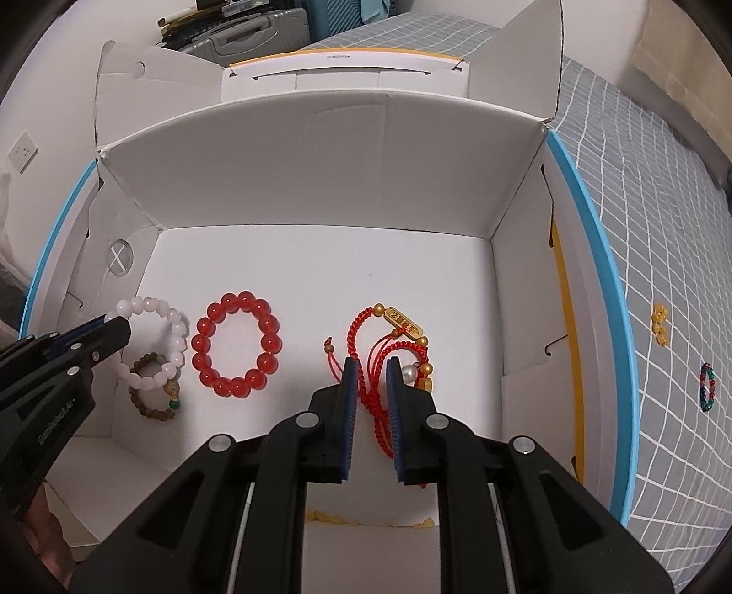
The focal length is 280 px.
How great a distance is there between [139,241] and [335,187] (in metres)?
0.205

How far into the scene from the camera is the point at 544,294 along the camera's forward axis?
0.132m

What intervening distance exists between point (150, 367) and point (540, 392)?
0.275 metres

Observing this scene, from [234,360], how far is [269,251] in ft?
0.300

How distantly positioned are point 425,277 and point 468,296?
0.035 meters

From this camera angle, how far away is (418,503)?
144 mm

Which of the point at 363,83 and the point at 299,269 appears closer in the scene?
the point at 299,269

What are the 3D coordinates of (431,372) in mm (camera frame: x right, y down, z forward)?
(36, 47, 173)

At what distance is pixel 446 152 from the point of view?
149 millimetres

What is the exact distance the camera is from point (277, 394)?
0.565 feet

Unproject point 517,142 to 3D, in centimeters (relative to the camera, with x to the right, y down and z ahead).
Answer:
(8.4, -9.1, 13.2)

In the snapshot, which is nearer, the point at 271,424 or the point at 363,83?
the point at 271,424

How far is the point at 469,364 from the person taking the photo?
0.596 feet

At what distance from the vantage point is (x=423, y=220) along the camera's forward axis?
0.212 m

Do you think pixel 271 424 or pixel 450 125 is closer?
pixel 450 125

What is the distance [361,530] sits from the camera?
5.36 inches

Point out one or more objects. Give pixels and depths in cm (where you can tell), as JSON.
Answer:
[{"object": "open white cardboard box", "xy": [320, 160], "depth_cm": 16.3}, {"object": "brown bead bracelet", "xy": [153, 389]}, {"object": "pearl bracelet", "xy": [178, 329]}, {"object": "dark multicoloured bead bracelet", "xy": [707, 387]}, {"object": "red bead bracelet", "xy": [235, 347]}, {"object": "pale pink bead bracelet", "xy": [155, 334]}]

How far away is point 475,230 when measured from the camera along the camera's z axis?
215 mm
